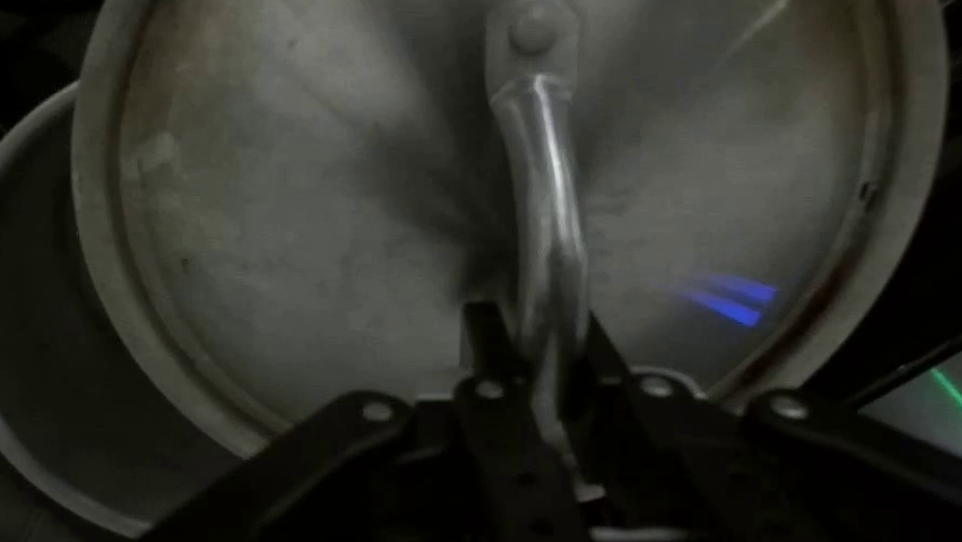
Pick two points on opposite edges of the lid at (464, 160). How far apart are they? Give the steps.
Physical span ≈ 18.4 cm
Endpoints: (74, 160), (935, 160)
Span in the image = 935 - 74 = 861 px
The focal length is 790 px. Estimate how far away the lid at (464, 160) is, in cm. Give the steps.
Distance = focal length · physical span / span in the image = 790 · 18.4 / 861 = 16.9 cm
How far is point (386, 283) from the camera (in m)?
0.183
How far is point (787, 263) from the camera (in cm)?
18.3
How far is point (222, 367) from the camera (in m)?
0.193
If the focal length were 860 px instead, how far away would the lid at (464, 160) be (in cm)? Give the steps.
Distance = focal length · physical span / span in the image = 860 · 18.4 / 861 = 18.4 cm
